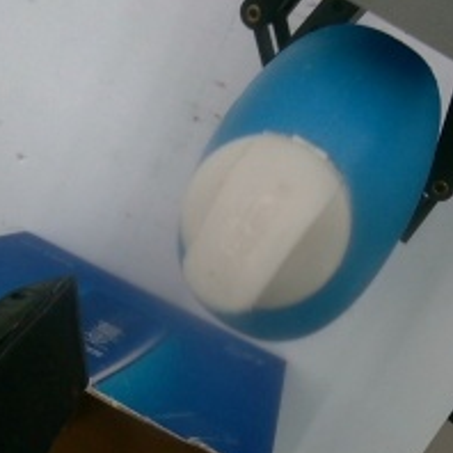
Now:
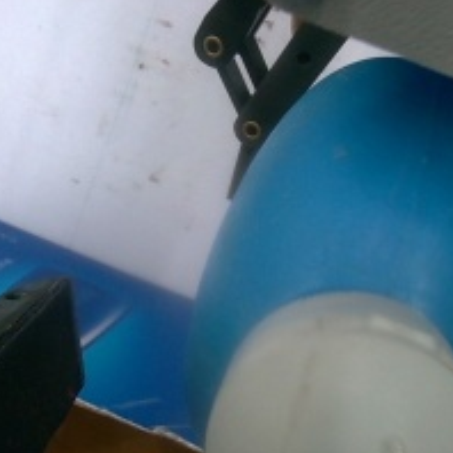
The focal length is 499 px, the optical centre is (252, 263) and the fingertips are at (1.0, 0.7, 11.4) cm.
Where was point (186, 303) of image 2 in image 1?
[219, 333]
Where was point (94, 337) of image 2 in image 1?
[138, 356]
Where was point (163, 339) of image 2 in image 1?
[196, 363]
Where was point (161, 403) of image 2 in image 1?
[194, 417]
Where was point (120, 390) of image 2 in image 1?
[159, 403]
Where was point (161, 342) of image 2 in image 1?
[194, 365]
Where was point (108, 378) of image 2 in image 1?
[149, 392]
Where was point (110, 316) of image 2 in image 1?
[152, 339]
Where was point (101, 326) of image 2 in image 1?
[144, 346]
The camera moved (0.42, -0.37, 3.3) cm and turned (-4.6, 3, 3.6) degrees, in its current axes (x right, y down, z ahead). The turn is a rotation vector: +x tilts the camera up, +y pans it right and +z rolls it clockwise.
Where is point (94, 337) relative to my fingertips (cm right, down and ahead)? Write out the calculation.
Same point in image 1: (138, 356)
Lens distortion: small
With the camera's turn undone = (138, 356) rotated by (4.6, -3, -3.6) degrees = (117, 324)
Parallax in x = 117 - 94 = 23 px
Pixels from centre = 117 - 252 = -135 px
Depth = (focal length × move right - pixels from centre × move ahead) / parallax = (499 × 0.42 - (-135) × 3.3) / 23 = (209.58 - (-445.5)) / 23 = 655.08 / 23 = 28.5 cm
Right of the camera = (x - centre x) × depth / focal length = (94 - 252) × 28.5 / 499 = -9.0 cm
Down from the camera = (y - centre y) × depth / focal length = (337 - 263) × 28.5 / 499 = 4.2 cm
Offset = (right, down, depth) - fingertips = (-9.0, 4.2, 28.5) - (1.0, 0.7, 11.4) = (-10.0, 3.5, 17.1) cm
Between the fingers? no
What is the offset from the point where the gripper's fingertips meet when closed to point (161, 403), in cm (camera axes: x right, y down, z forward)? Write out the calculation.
Same point in image 1: (194, 417)
Lens distortion: small
With the camera's turn undone = (194, 417) rotated by (4.6, -3, -3.6) degrees = (177, 379)
Parallax in y = 379 - 403 = -24 px
Pixels from centre = 379 - 263 = 116 px
Depth = (focal length × move down - pixels from centre × move ahead) / parallax = (499 × (-0.37) - 116 × 3.3) / (-24) = (-184.63 - 382.8) / (-24) = -567.43 / (-24) = 23.6 cm
Right of the camera = (x - centre x) × depth / focal length = (161 - 252) × 23.6 / 499 = -4.3 cm
Down from the camera = (y - centre y) × depth / focal length = (403 - 263) × 23.6 / 499 = 6.6 cm
Offset = (right, down, depth) - fingertips = (-4.3, 6.6, 23.6) - (1.0, 0.7, 11.4) = (-5.3, 5.9, 12.2) cm
Between the fingers? no
